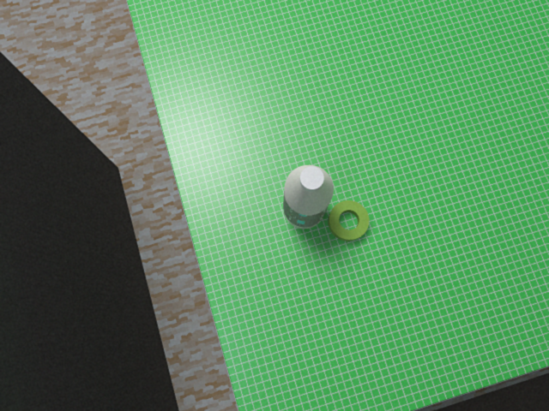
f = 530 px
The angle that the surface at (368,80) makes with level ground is 0 degrees.
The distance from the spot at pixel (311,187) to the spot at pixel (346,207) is 7.0 inches.
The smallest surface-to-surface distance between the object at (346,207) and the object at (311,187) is 0.3 inches.
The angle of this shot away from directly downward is 12 degrees.
